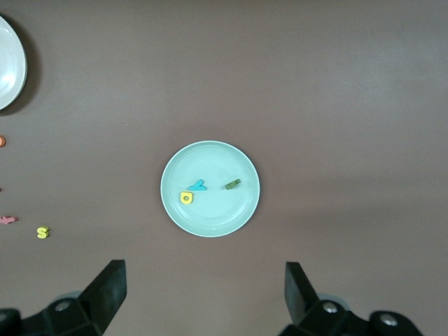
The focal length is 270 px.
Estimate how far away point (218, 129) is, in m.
0.549
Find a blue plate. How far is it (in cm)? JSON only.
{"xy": [218, 210], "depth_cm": 57.1}
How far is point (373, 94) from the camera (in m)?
0.538
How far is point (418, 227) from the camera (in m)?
0.580
